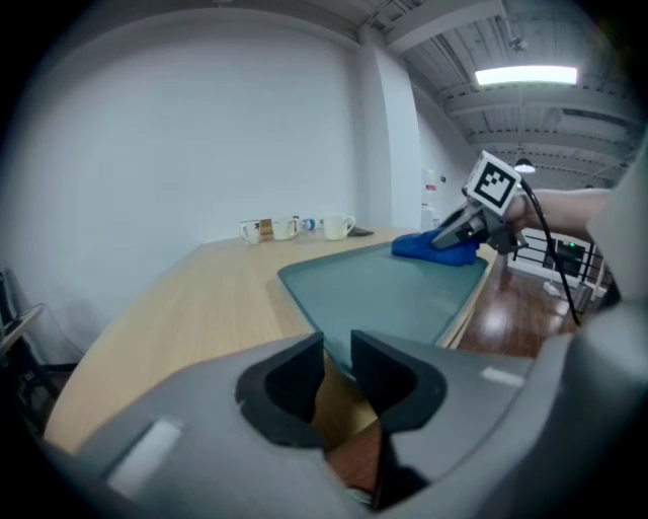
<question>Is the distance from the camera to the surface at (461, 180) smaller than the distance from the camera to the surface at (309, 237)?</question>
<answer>no</answer>
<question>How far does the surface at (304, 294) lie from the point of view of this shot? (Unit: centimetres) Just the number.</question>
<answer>20.0</answer>
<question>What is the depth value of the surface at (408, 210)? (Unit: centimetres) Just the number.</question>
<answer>109.0</answer>
